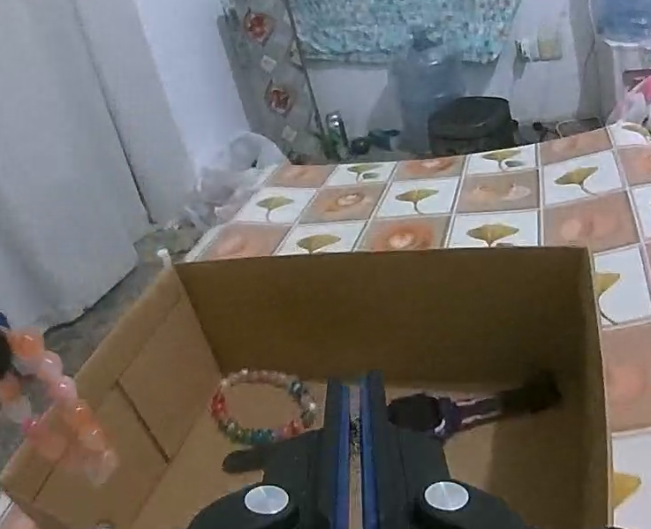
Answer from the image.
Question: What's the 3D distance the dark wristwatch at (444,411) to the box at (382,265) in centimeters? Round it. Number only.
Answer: 10

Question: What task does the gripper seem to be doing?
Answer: It seems to be placing small accessories into a cardboard box or picking them out of it.

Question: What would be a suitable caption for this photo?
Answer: A gripper reaches over an open cardboard box holding a beaded bracelet and a dark watch-like item.

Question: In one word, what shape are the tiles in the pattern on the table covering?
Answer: Square

